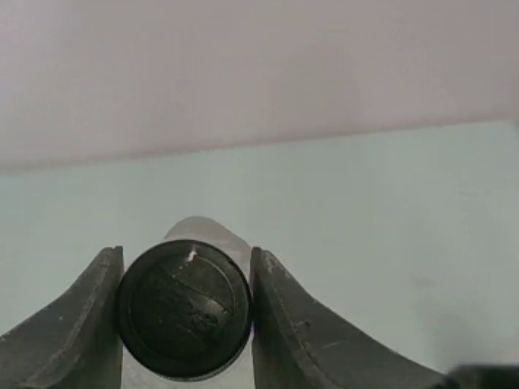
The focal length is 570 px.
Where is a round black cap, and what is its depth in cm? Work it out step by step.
Position in the image: (184, 319)
Edges: (184, 240), (184, 379)
Size in the image = 379 - 240 = 139 px
Real size ≈ 2.9 cm
Depth = focal length · real size / size in the image = 570 · 2.9 / 139 = 11.9 cm
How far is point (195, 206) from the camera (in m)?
0.674
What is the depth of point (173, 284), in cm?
12.3
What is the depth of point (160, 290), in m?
0.123
